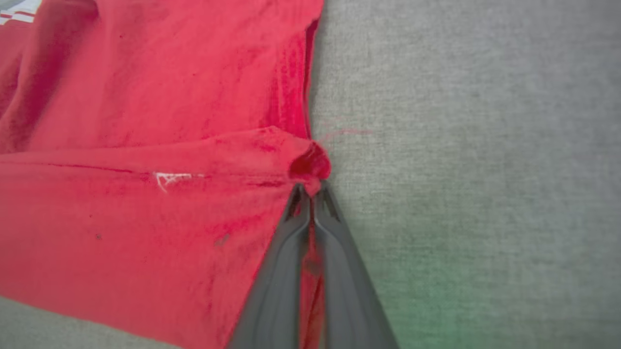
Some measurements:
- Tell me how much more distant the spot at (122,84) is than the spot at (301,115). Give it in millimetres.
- 36 mm.
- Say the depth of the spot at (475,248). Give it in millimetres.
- 89 mm.
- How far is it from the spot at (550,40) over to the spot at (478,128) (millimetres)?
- 59 mm.
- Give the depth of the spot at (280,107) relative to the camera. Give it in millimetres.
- 122 mm.
